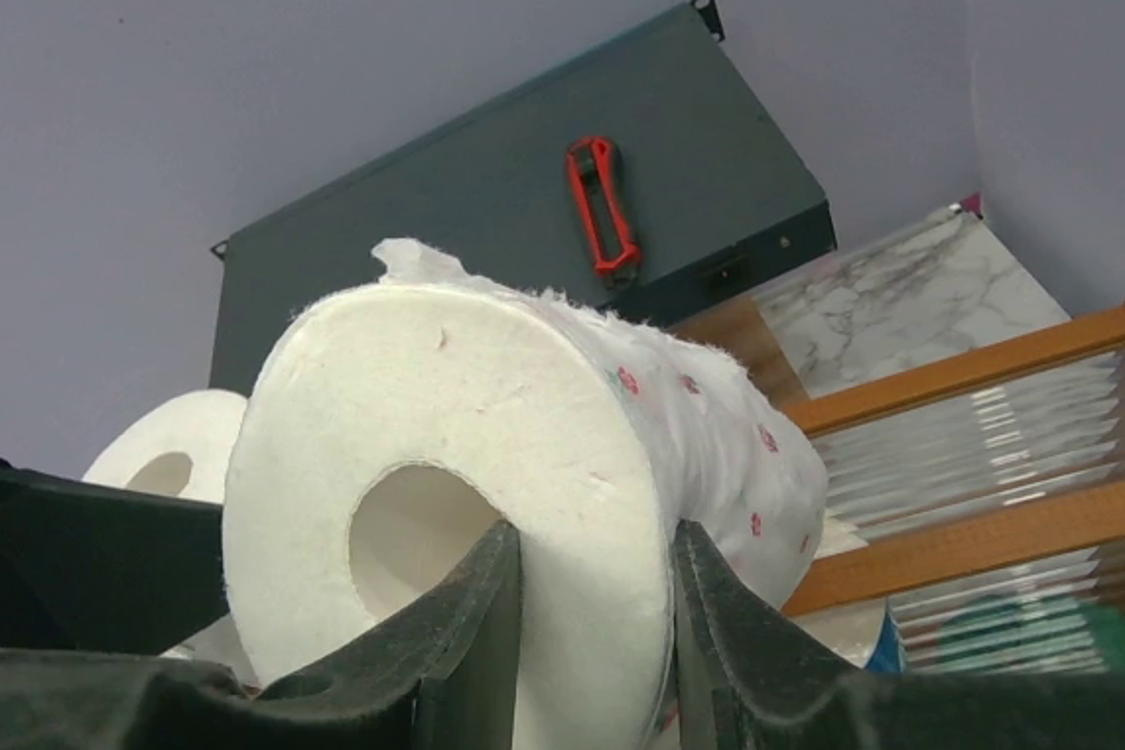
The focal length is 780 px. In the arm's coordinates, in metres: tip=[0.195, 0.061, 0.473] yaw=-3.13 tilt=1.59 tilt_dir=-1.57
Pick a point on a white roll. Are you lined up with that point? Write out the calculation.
White roll: pixel (434, 404)
Spot straight below the gripper: (602, 541)
Gap right in the image ≈ -0.020 m
Gap up in the image ≈ 0.016 m
Image right, in the arm's axes = (cos(yaw), sin(yaw)) = (cos(-3.13), sin(-3.13)) = (-1.000, -0.012)
Image up, in the arm's axes = (-sin(yaw), cos(yaw)) = (0.012, -1.000)
Move = gap right × image right + gap up × image up = -0.020 × (-1.000, -0.012) + 0.016 × (0.012, -1.000) = (0.020, -0.016) m
Goal = tip + move = (0.195, 0.061) + (0.020, -0.016) = (0.215, 0.045) m
Distance to move = √(0.020² + (-0.016)²) = 0.026 m
Lined up (within 0.02 m)? 0.026 ≥ 0.02, so no
